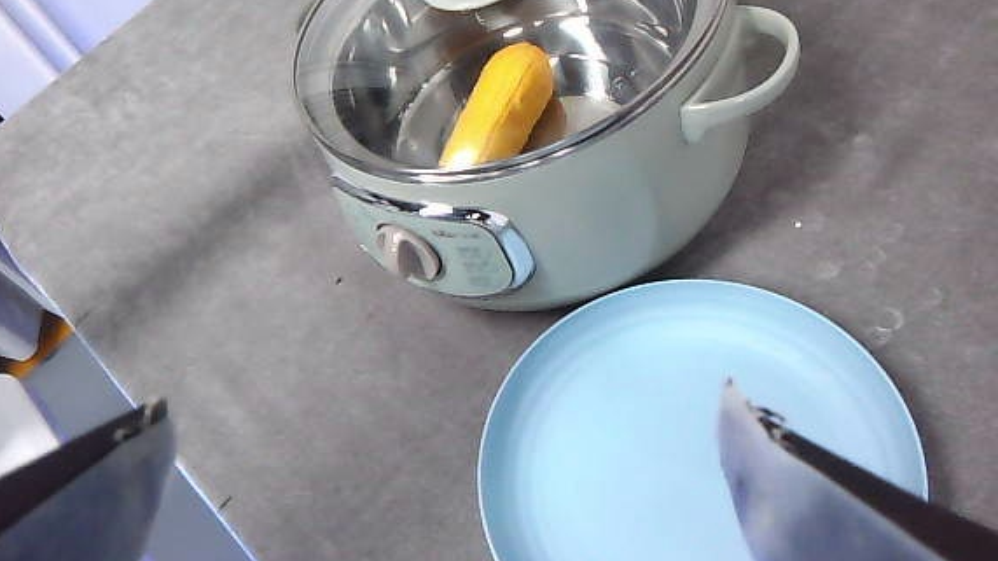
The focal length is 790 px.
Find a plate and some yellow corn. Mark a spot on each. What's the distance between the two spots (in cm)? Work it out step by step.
Plate: pixel (701, 481), depth: about 38.2 cm
Yellow corn: pixel (499, 105), depth: about 46.5 cm
Difference across the image: about 22.0 cm
Depth difference = 46.5 - 38.2 = 8.3 cm
Straight-line distance = sqrt(difference across the image^2 + depth difference^2) = sqrt(22.0^2 + 8.3^2) = 23.5 cm
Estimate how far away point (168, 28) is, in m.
0.815
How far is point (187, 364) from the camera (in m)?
0.538
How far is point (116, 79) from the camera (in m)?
0.789
